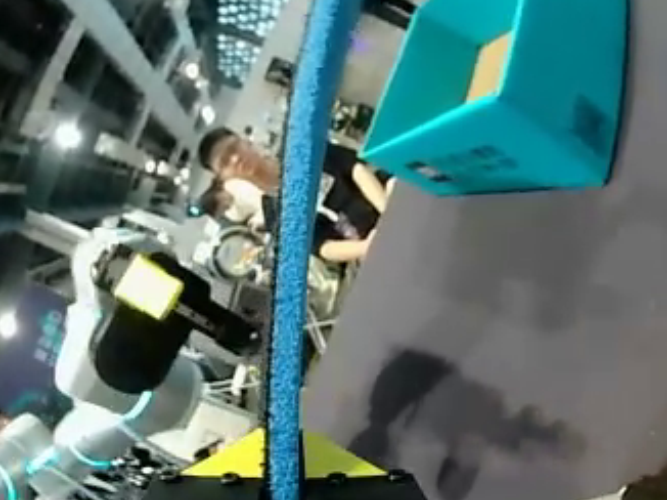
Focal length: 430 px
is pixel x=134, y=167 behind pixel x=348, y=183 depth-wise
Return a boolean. true
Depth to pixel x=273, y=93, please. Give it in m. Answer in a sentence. It's about 6.97 metres away.
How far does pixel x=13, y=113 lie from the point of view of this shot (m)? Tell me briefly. Looks like 5.00 metres.
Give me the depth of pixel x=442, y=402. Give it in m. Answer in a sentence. Pixel x=442, y=402 sits about 0.45 metres away.
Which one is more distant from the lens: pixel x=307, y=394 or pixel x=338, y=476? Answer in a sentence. Pixel x=307, y=394 is the farther one.
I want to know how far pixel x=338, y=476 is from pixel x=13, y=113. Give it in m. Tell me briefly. Roughly 7.22 metres.
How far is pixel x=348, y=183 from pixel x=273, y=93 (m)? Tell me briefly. roughly 5.93 metres
